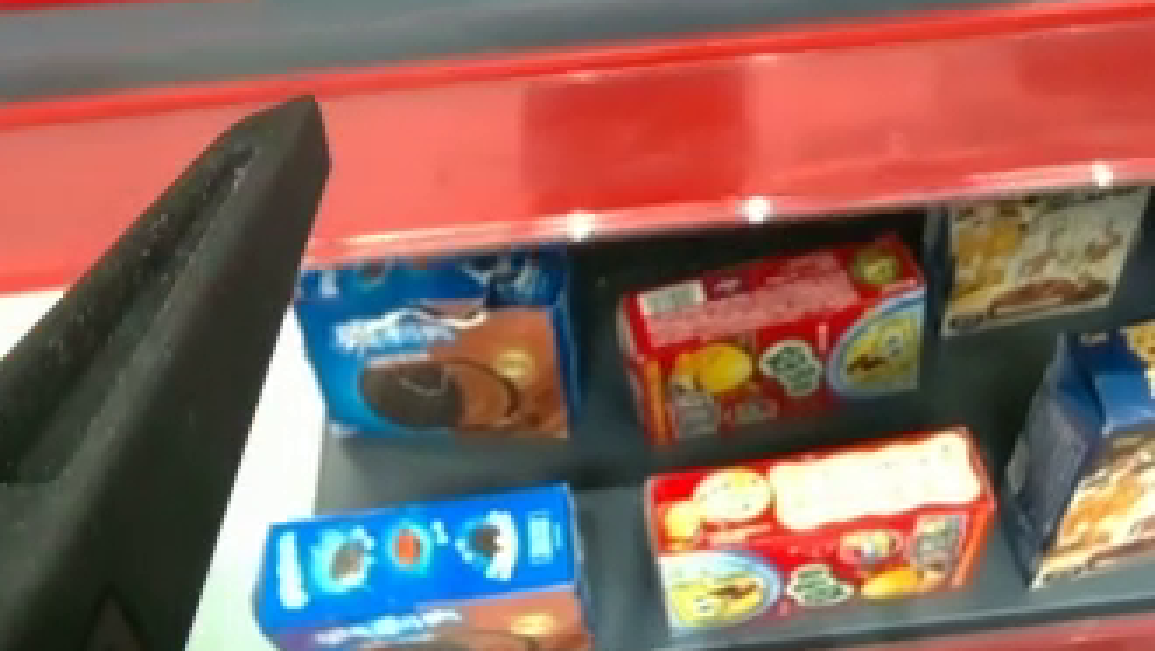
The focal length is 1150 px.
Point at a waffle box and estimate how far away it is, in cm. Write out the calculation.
Pixel: (418, 596)
Opposite edges: (261, 617), (580, 574)
Apparent span = √((580 − 261)² + (617 − 574)²) = 322 px
Actual span ≈ 13.5 cm
Depth = focal length × actual span / apparent span = 1150 × 13.5 / 322 = 48.2 cm
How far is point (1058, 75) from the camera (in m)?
0.24
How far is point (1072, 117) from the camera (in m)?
0.24
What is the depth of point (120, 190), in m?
0.23
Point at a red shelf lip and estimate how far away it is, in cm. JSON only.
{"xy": [1065, 92], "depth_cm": 23.8}
